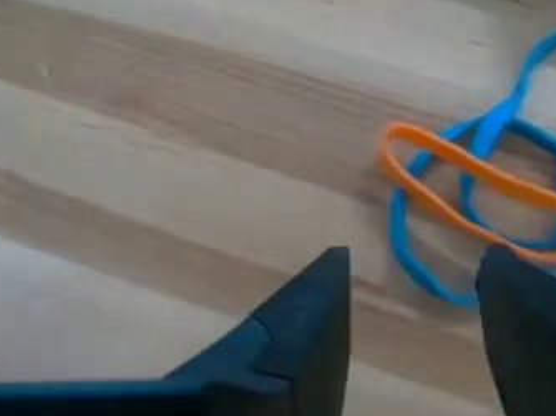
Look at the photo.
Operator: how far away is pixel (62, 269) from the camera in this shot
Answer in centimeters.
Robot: Roughly 16.8 cm from the viewpoint.
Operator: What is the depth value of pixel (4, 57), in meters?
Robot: 0.182 m.
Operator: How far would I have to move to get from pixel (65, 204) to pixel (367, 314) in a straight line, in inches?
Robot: They're about 3.7 in apart.
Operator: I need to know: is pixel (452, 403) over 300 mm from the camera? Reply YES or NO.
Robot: NO
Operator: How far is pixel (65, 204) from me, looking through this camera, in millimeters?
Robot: 171 mm.
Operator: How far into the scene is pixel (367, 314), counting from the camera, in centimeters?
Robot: 15.3 cm or so.
